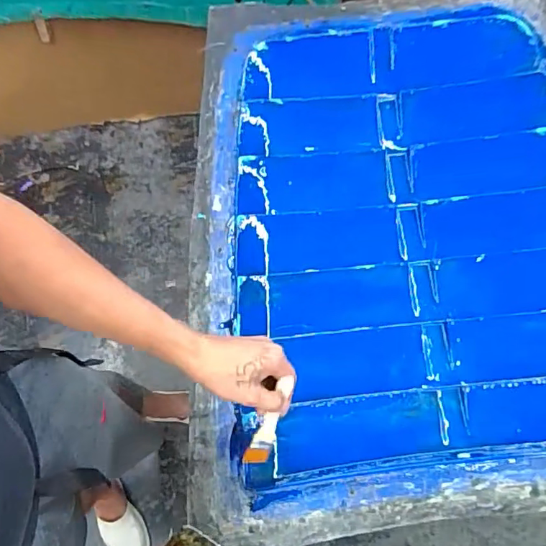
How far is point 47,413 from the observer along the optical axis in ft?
1.678

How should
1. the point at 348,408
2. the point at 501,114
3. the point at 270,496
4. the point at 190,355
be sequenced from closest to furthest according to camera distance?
the point at 190,355 → the point at 270,496 → the point at 348,408 → the point at 501,114

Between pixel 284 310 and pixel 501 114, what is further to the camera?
pixel 501 114

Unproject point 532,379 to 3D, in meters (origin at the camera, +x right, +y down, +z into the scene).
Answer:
(0.334, 0.147, 0.665)

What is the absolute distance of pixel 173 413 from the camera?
1.297 metres

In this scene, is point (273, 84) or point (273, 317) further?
point (273, 84)

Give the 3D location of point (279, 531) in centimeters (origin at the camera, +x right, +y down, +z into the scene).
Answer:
(0.7, 30.5, 53.7)

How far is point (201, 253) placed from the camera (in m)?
0.699

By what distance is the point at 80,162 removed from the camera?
1658 mm

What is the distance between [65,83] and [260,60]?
983 millimetres

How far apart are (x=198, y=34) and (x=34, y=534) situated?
135.7 centimetres

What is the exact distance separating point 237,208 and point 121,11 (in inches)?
35.33

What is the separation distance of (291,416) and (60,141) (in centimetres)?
141.7

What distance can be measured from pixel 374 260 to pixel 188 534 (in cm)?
44.6

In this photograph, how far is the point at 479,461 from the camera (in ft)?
1.945

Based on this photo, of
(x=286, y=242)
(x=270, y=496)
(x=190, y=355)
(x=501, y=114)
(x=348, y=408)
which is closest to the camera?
(x=190, y=355)

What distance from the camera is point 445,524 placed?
1.302 metres

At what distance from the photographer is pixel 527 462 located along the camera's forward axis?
0.599 metres

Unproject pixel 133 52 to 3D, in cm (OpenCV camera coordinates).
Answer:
(-40.6, -59.7, 150.9)

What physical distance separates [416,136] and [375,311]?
28.9cm

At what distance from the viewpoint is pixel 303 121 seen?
31.67 inches

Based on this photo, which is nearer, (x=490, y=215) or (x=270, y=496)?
(x=270, y=496)

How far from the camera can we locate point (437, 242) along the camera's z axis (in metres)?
0.748
